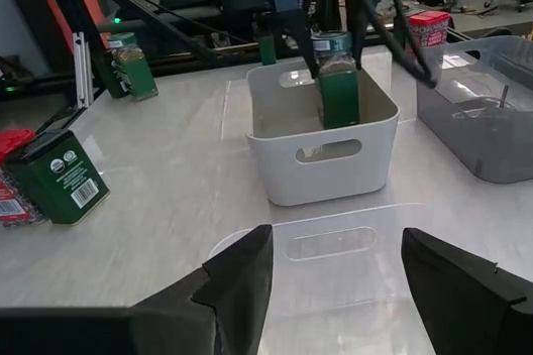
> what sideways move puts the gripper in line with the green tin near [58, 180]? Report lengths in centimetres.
left 25.6 cm
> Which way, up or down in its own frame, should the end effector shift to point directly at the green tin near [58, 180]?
down
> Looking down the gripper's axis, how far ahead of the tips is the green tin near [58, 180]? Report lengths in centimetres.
~20.2 cm
